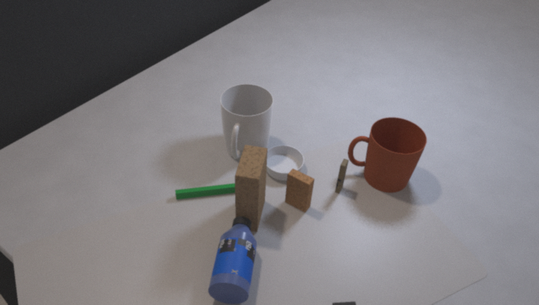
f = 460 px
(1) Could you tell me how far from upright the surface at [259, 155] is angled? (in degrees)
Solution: 90°
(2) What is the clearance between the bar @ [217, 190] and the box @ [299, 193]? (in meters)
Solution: 0.06 metres
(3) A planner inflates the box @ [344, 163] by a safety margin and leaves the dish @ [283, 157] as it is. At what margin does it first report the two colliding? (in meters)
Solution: 0.07 metres
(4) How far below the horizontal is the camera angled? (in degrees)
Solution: 44°
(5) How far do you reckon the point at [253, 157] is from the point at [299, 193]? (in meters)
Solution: 0.12 metres
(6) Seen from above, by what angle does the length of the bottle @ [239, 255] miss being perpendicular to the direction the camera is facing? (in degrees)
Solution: 83°
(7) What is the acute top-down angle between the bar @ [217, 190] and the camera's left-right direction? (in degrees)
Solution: 11°
